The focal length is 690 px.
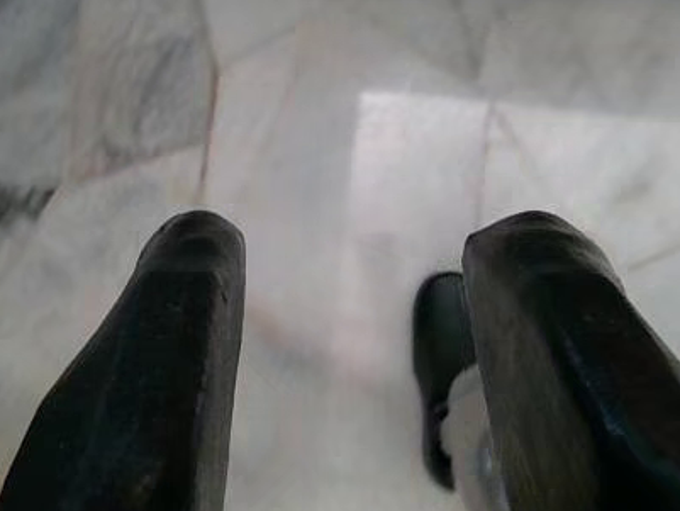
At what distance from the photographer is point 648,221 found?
643 mm

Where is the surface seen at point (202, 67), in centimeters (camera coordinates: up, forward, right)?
(18.6, 66.2, -13.6)

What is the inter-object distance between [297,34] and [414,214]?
208 mm

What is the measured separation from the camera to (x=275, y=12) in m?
0.66

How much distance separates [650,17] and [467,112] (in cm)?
19.6

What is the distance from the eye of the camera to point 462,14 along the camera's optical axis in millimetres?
651

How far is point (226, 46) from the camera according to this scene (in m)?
0.66

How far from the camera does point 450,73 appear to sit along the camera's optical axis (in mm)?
651

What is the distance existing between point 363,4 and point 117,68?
0.827 ft

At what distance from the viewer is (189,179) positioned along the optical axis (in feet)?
2.18

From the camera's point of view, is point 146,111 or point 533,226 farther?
point 146,111

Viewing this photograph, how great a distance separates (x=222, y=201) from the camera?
662mm

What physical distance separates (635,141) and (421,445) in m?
0.34

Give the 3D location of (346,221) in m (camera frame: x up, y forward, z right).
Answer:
(0.033, 0.655, 0.005)

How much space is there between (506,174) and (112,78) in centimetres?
39.5

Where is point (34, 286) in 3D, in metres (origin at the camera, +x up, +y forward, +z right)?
(-0.030, 0.674, -0.304)

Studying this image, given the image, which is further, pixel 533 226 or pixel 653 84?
pixel 653 84

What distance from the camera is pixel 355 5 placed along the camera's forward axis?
655 millimetres

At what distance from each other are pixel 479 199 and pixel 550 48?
0.16 metres

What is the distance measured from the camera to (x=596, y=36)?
2.127ft
